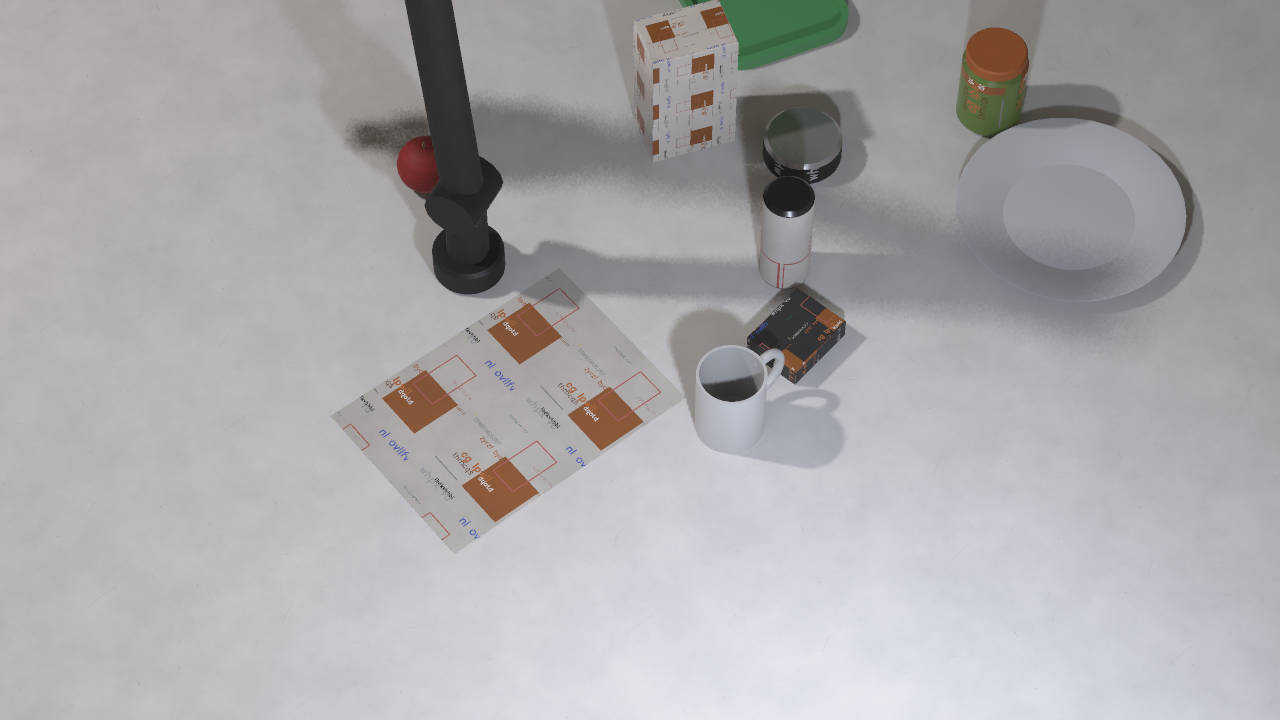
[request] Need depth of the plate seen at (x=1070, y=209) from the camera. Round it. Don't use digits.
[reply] three hundred thirty-seven centimetres
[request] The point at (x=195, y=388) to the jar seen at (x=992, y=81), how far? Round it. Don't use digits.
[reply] ninety centimetres
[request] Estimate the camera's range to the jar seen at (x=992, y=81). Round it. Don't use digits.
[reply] three hundred thirty-five centimetres
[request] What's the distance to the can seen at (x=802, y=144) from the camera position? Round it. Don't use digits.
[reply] three hundred thirty-eight centimetres
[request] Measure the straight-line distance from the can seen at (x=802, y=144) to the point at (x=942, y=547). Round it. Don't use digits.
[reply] fifty centimetres
